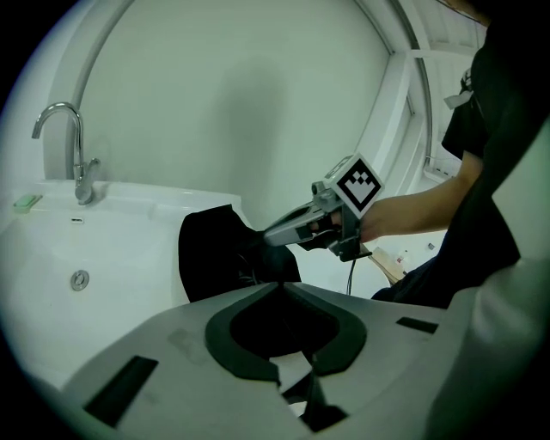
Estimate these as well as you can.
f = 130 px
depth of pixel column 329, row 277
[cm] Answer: 112.3 centimeters.
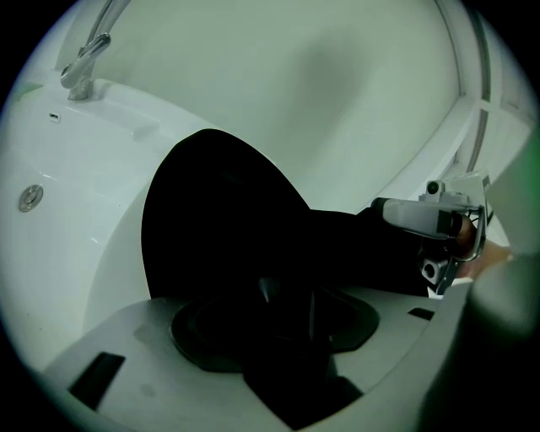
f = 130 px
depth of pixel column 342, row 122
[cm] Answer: 40.4 centimeters.
